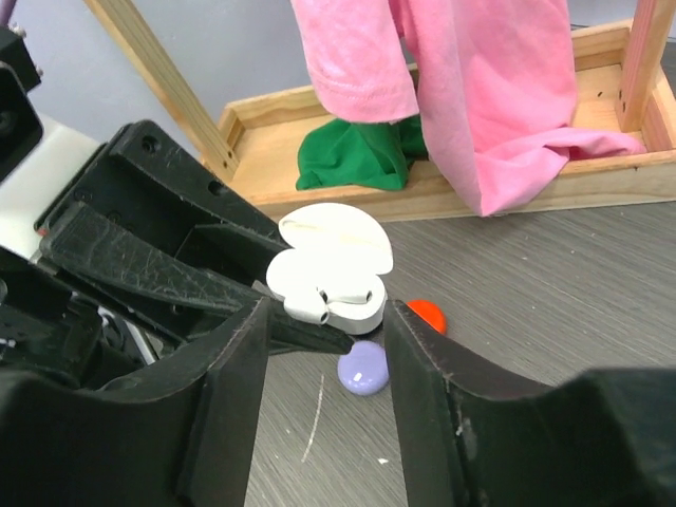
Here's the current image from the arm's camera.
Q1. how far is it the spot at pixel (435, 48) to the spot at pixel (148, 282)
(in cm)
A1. 21.0 centimeters

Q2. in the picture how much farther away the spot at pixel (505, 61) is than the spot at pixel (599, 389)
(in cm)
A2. 37.5 centimeters

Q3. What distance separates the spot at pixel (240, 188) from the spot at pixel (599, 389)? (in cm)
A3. 60.6 centimeters

